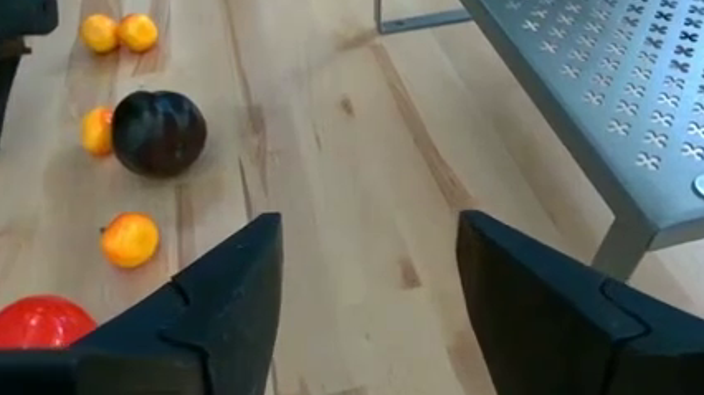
Operator: Relative to my fingertips, how far to the side is the dark ball at <159, 121>? [meters] Use a full sentence.
Robot: Taken left-right from the claw, the dark ball at <159, 121> is located 0.115 m left.
Operator: how to center the jaws on the red ball at <42, 323>? left or right, up or down, how much
[meters] Use a full sentence.
Robot: Relative to where the gripper currently aims, the red ball at <42, 323> lies 0.145 m left and 0.106 m down.
Operator: How far would my fingertips travel in a straight line to get to the small orange fruit at <129, 235>? [meters] Use a full sentence.
Robot: Measured at the fingertips, my distance to the small orange fruit at <129, 235> is 0.231 m.
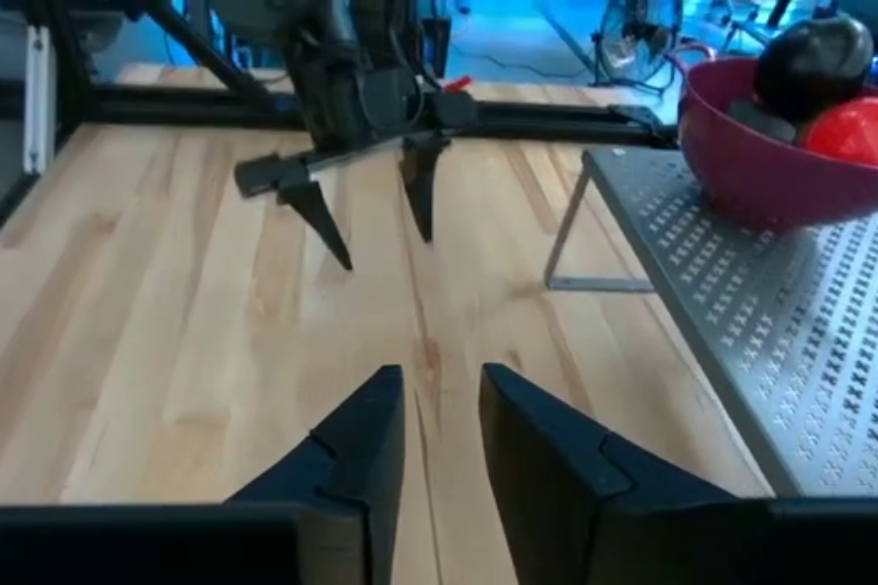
Operator: Relative to my fingertips, how far to the side is the red ball? [meters] Use a full sentence.
Robot: Taken left-right from the claw, the red ball is located 0.241 m right.
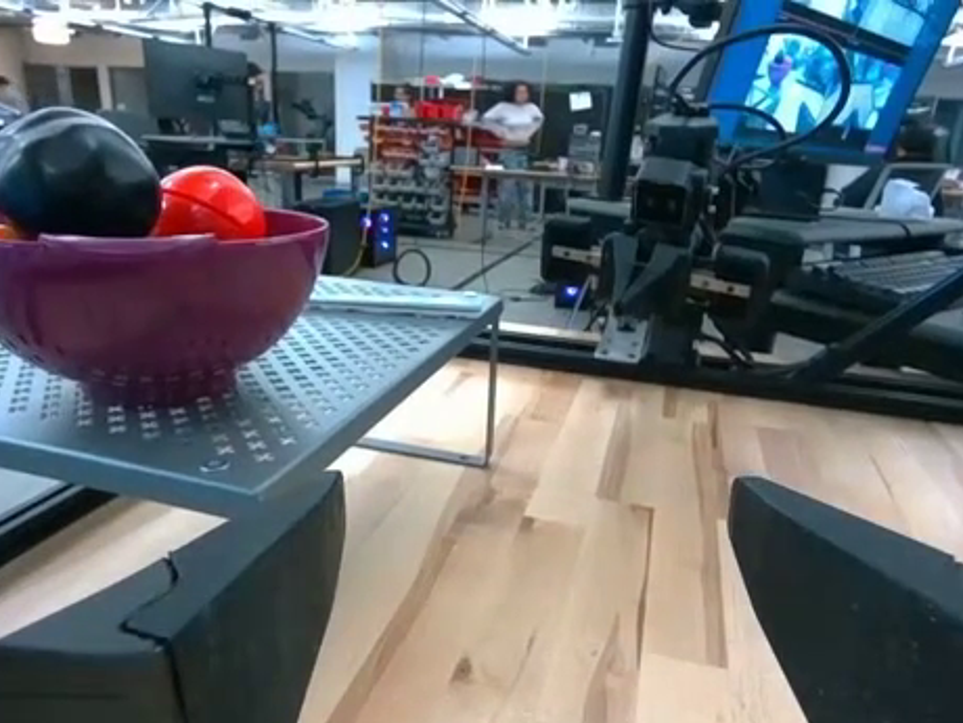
Operator: Relative to my fingertips, how far to the side is the bowl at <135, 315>? [meters] Use a full sentence.
Robot: Taken left-right from the claw, the bowl is located 0.133 m left.
